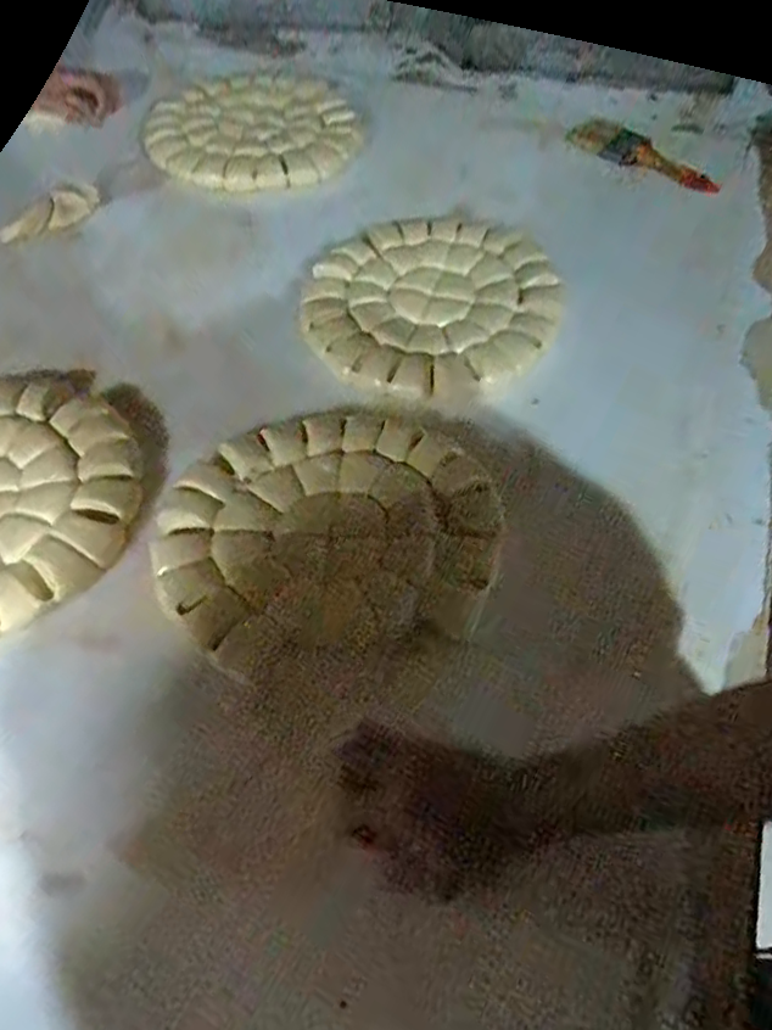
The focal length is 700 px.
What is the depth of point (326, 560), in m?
0.58
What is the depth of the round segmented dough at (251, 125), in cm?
94.7
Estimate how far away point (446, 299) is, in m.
0.73
